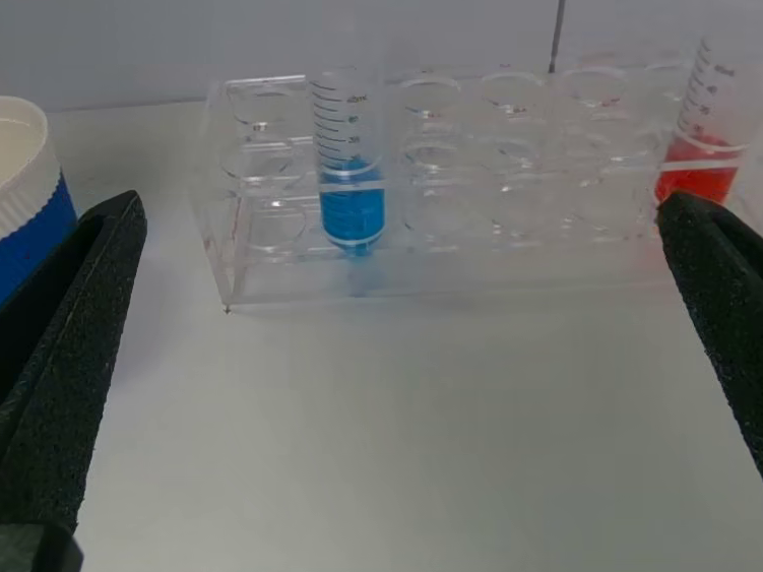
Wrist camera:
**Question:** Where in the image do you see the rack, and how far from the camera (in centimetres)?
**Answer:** (478, 205), 32.5 cm

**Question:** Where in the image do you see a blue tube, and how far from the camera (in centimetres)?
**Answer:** (348, 174), 26.2 cm

